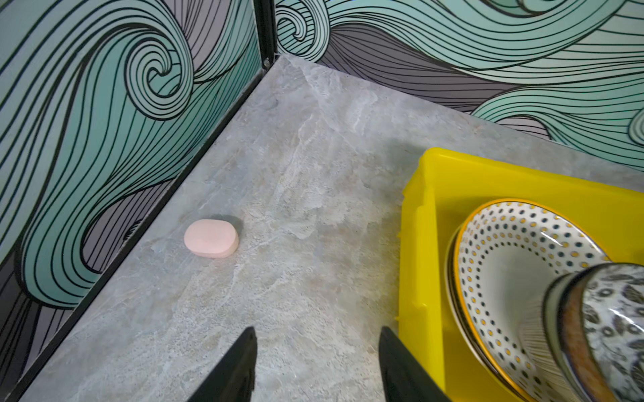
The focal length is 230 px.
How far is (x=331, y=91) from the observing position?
436mm

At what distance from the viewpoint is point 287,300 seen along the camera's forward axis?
267mm

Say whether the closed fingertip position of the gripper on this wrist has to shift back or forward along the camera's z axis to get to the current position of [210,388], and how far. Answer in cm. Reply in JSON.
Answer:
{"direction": "back", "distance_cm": 3.2}

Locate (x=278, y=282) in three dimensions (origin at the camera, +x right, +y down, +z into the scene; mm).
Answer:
(-48, 86, 276)

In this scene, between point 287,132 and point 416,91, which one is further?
point 416,91

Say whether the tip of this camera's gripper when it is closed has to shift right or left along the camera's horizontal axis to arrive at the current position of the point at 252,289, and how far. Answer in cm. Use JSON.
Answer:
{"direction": "left", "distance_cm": 7.7}

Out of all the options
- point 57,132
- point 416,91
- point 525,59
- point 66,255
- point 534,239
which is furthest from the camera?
point 416,91

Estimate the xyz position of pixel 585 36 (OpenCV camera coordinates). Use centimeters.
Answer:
(39.5, -23.6, 33.4)

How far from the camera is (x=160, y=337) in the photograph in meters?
0.241

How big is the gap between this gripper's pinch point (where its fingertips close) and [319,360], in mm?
182

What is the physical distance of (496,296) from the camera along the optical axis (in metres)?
0.252

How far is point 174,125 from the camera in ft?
1.139

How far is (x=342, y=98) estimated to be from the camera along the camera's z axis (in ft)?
1.406

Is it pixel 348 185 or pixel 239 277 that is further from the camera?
pixel 348 185

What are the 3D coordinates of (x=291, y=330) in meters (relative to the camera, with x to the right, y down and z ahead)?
(-0.029, 0.130, 0.254)

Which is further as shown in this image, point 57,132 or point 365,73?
point 365,73

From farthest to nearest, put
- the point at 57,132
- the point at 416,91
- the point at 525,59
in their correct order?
the point at 416,91, the point at 525,59, the point at 57,132

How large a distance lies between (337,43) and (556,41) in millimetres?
351

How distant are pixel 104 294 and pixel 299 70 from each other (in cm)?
45.2

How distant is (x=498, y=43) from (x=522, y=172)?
25.6 cm

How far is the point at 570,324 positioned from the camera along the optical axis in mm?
167

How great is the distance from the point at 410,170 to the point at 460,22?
24.2 centimetres

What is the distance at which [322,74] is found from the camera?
0.456 metres

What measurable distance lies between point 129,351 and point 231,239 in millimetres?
144

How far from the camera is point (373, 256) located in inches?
11.76

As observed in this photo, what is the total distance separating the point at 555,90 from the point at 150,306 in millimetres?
681

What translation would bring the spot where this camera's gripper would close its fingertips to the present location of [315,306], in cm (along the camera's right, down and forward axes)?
(-0.2, 5.9, 17.3)
